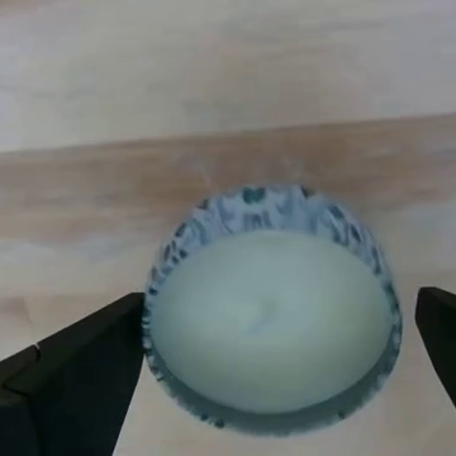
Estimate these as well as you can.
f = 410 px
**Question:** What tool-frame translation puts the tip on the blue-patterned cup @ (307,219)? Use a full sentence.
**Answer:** In the tool frame, the blue-patterned cup @ (307,219) is offset from the fingertips by 0.4 cm right, 2.7 cm up and 1.2 cm back.

